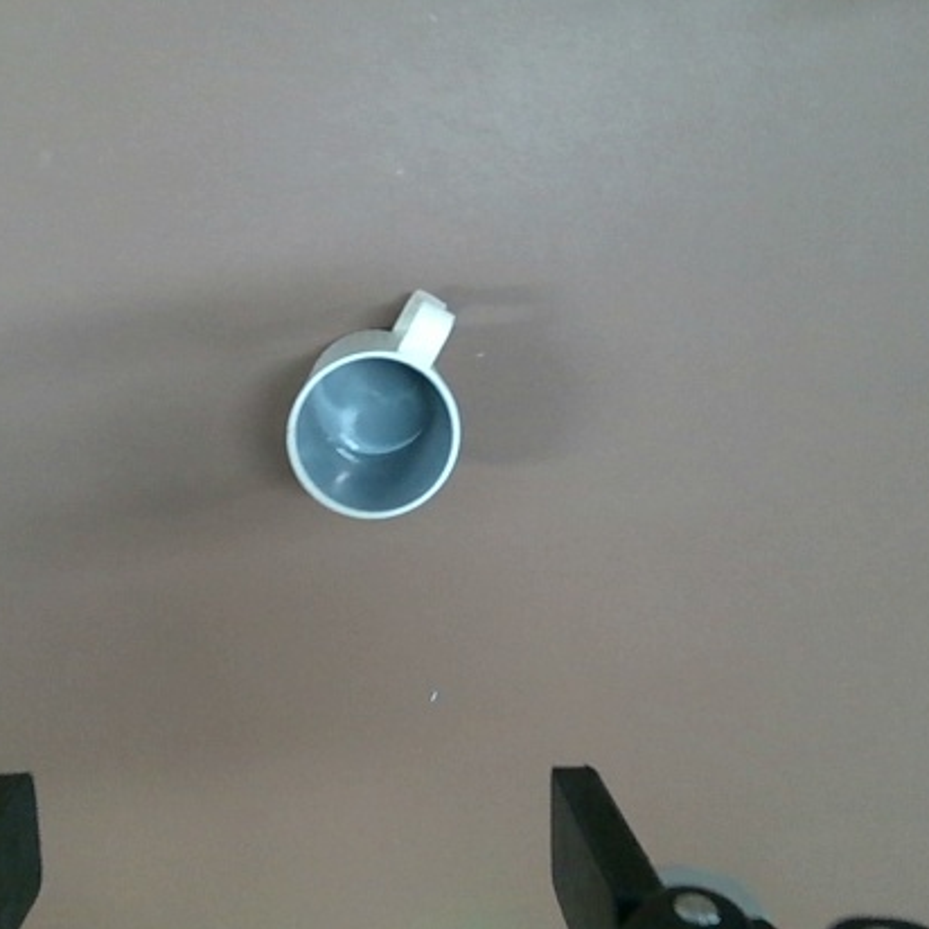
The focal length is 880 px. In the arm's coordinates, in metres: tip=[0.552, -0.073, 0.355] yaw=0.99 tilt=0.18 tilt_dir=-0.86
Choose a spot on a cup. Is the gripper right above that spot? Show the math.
Cup: pixel (373, 438)
Spot straight below the gripper: (359, 395)
Gap right in the picture ≈ 0.008 m
Gap up in the picture ≈ -0.026 m
Picture right, in the arm's axes = (cos(yaw), sin(yaw)) = (cos(0.99), sin(0.99)) = (0.549, 0.836)
Picture up, in the arm's axes = (-sin(yaw), cos(yaw)) = (-0.836, 0.549)
Move = gap right × picture right + gap up × picture up = 0.008 × (0.549, 0.836) + (-0.026) × (-0.836, 0.549) = (0.026, -0.008) m
Target = tip + move = (0.552, -0.073) + (0.026, -0.008) = (0.578, -0.081) m
Length of the move = √(0.026² + (-0.008)²) = 0.027 m
Lined up (within 0.02 m)? 0.027 ≥ 0.02, so no
